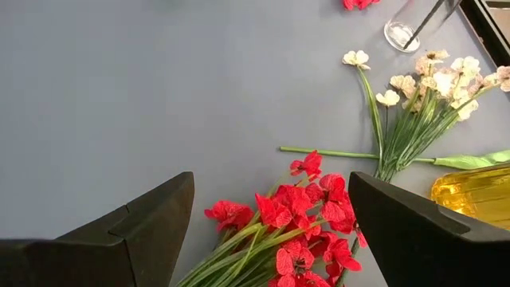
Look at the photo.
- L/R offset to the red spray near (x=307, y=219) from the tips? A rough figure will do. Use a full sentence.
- Lining my fingers up with the red spray near (x=307, y=219) takes a sideways move of 3 centimetres right.
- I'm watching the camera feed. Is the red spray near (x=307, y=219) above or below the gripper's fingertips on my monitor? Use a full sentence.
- The red spray near (x=307, y=219) appears below the gripper's fingertips in the picture.
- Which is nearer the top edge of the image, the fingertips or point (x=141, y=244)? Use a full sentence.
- The fingertips are closer to the top edge than point (x=141, y=244).
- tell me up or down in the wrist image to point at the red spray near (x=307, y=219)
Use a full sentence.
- To line up on the red spray near (x=307, y=219), the camera view shows the gripper should go down.
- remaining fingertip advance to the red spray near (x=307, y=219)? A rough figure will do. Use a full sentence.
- Along the tool axis, the red spray near (x=307, y=219) sits beyond the tool tip by 5 centimetres.
